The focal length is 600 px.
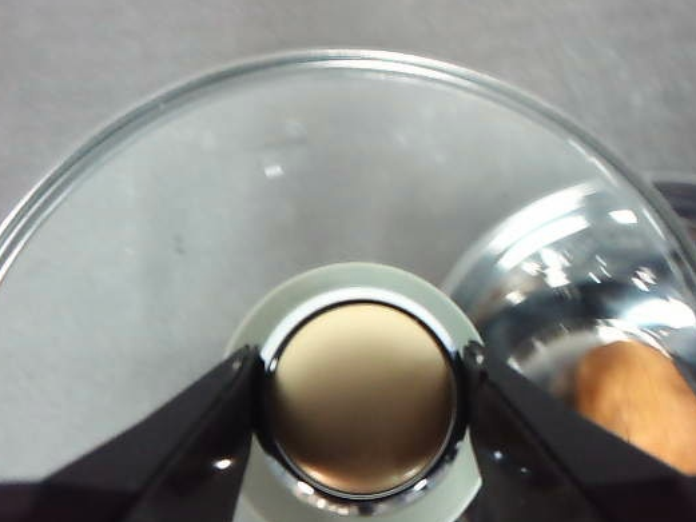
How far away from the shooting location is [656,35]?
0.481m

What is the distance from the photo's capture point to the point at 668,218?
0.190 metres

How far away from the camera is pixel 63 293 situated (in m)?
0.433

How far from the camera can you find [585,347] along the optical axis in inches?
12.27

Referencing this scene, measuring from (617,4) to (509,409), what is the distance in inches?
19.64

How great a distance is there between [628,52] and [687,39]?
51 millimetres

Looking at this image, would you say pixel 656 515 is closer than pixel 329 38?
Yes

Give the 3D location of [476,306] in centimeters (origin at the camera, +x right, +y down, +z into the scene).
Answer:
(6.4, 2.3, 30.3)

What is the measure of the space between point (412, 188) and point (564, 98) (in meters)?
0.142

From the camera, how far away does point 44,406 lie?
1.331 ft

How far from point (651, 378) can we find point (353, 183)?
24.1 cm

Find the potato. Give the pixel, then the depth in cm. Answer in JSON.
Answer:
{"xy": [637, 403], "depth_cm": 29.6}

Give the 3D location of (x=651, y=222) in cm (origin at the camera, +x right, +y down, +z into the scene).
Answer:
(9.8, -1.3, 19.5)

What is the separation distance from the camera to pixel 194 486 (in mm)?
93

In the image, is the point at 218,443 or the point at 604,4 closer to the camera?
the point at 218,443

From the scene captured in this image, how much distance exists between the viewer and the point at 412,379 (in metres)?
0.117

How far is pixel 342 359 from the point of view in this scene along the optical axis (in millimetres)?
118

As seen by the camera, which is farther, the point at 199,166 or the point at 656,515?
the point at 199,166
